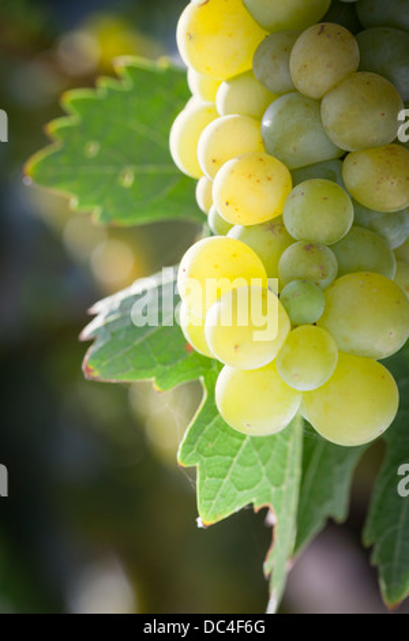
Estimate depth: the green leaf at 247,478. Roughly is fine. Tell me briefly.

Depth: 23cm.

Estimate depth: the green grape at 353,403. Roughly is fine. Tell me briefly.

Depth: 19cm.

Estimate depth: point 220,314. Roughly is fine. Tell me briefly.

Depth: 18cm.

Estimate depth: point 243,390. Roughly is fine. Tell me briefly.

Depth: 19cm.

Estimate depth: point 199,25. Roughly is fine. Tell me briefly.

Depth: 20cm.

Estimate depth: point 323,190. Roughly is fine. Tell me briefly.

Depth: 19cm.

